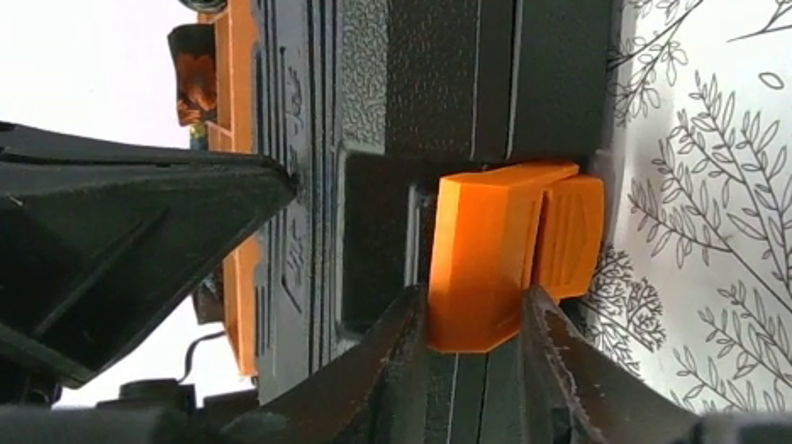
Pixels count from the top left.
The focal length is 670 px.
- How far should you strafe to line up with the orange latch? Use centimeters.
= right 0.9
- What's the forward offset of the orange latch from the fingertips along the tool axis? Use centimeters. Digits only.
= 0.6
